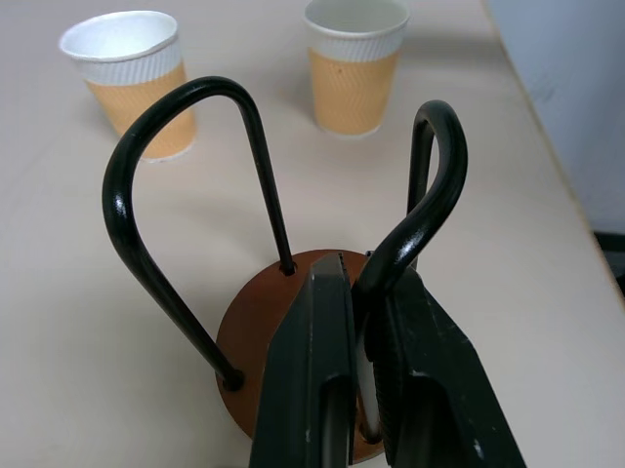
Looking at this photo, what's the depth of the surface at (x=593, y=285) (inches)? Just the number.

8.5

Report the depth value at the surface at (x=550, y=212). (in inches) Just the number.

9.9

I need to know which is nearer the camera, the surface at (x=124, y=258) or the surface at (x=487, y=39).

surface at (x=124, y=258)

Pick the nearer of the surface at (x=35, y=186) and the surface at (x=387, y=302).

surface at (x=387, y=302)

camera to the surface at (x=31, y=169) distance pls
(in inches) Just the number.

12.0

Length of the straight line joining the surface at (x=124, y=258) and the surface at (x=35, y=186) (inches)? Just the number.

10.2

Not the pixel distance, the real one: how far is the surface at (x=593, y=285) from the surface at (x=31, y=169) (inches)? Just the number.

15.8

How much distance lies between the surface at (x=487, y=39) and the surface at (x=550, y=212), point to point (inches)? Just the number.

9.5

